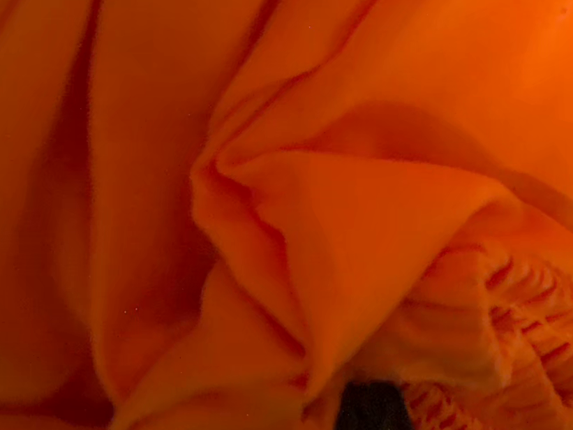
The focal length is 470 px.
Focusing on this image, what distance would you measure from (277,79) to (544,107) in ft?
0.163

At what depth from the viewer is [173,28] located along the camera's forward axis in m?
0.068

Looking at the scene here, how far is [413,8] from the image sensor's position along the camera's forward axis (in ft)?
0.208

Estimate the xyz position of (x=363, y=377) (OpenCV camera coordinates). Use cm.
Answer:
(1.5, 2.7, 8.7)

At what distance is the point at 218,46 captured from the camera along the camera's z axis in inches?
2.74

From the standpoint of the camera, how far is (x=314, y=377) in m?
0.079

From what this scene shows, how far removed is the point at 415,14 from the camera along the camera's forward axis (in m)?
0.064

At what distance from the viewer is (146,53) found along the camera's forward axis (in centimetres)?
6.9

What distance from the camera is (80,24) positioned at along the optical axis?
0.066 m

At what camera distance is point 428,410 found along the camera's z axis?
0.282 feet

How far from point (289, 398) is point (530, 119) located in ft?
0.203

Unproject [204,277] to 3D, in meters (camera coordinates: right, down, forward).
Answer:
(-0.013, 0.010, 0.089)

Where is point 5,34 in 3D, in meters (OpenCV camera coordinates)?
(-0.035, -0.022, 0.065)

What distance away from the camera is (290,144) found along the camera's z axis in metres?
0.076
